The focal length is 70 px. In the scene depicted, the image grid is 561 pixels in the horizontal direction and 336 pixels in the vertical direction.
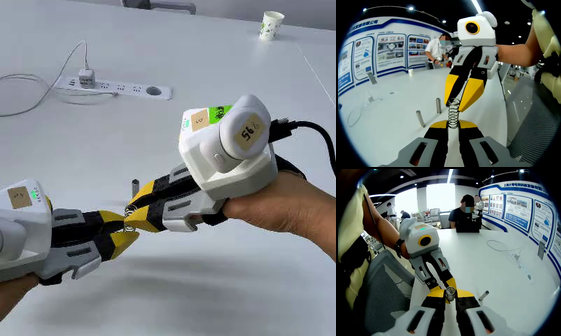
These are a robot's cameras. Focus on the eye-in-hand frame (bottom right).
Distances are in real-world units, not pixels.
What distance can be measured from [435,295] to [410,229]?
0.12 metres

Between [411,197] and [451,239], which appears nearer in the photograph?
[451,239]

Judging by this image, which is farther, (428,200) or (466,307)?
(428,200)

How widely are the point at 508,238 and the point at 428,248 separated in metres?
0.83

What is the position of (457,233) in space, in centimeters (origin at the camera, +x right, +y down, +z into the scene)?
(6.4, -19.1, 63.5)

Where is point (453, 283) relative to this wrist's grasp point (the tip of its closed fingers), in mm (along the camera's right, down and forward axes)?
(2, 0, 23)

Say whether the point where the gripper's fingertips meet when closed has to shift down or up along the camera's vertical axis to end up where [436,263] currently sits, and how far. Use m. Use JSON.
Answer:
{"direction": "up", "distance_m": 0.043}

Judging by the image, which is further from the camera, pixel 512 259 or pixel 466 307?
pixel 512 259

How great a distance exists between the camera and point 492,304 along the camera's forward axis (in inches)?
6.80

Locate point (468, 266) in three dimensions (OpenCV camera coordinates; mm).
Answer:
(77, 54, 319)

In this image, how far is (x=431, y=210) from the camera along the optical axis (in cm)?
286.2

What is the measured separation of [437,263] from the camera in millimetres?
166

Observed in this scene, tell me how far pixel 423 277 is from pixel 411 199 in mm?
4795

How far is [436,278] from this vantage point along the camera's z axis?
0.894 ft

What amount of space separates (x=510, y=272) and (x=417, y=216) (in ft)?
15.40

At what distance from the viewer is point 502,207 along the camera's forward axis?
1.86 metres

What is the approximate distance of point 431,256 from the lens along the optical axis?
0.565 ft

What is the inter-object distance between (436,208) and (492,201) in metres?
2.67

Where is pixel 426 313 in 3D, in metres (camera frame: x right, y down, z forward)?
(-0.020, 0.049, 0.044)

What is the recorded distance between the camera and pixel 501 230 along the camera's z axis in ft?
7.50

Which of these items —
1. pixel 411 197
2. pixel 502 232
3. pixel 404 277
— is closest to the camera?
pixel 404 277

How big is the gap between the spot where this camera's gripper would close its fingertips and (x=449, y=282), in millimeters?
24

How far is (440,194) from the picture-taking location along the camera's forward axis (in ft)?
10.16

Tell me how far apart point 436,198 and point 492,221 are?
3270 millimetres

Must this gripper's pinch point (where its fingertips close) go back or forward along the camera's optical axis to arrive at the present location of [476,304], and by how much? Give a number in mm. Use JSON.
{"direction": "back", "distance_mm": 64}

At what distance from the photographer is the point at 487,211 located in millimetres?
2952

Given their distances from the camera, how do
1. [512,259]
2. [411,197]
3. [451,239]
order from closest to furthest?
1. [512,259]
2. [451,239]
3. [411,197]
